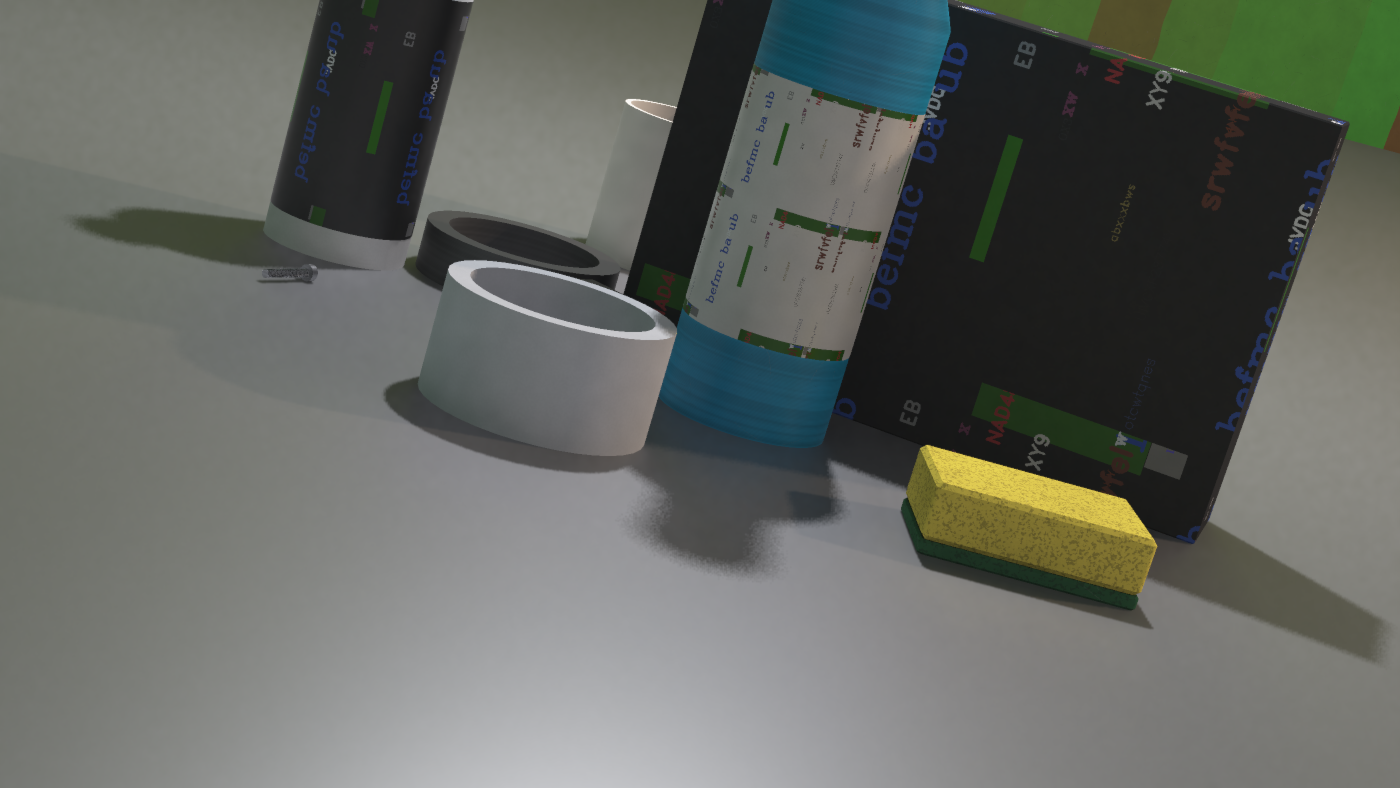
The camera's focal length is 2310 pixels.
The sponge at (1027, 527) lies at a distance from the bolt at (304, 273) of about 0.35 m.
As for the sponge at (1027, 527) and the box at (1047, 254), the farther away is the box.
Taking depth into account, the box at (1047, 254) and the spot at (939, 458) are 0.16 m apart.
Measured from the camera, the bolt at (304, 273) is 1.03 m away.
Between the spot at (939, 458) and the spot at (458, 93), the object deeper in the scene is the spot at (458, 93).
